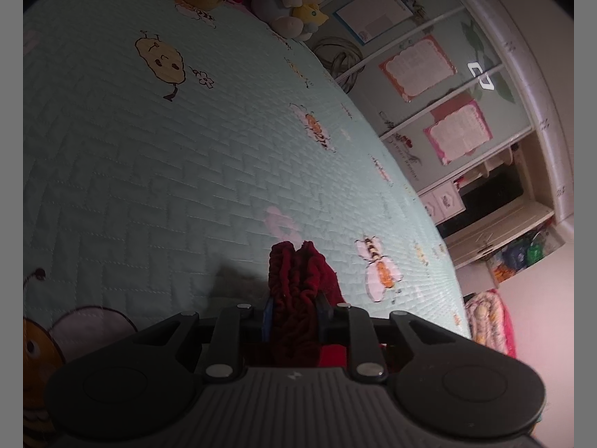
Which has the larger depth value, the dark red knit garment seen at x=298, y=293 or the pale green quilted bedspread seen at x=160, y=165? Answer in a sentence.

In this photo, of the dark red knit garment seen at x=298, y=293 and the pale green quilted bedspread seen at x=160, y=165, the more distant one is the pale green quilted bedspread.

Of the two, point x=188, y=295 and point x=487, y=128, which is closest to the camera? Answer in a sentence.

Between point x=188, y=295 and point x=487, y=128, the one more in the foreground is point x=188, y=295.

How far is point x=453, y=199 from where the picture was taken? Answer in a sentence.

Relative to the camera, point x=453, y=199 sits at a depth of 2.35 m.

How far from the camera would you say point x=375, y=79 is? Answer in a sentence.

The z-distance from the camera to point x=375, y=79 is 2.01 m.

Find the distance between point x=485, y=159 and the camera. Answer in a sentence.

Point x=485, y=159 lies at roughly 2.02 m from the camera.

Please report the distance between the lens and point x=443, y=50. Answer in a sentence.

The camera sees point x=443, y=50 at a depth of 1.62 m.

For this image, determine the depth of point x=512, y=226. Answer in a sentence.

Along the camera's viewing axis, point x=512, y=226 is 2.29 m out.

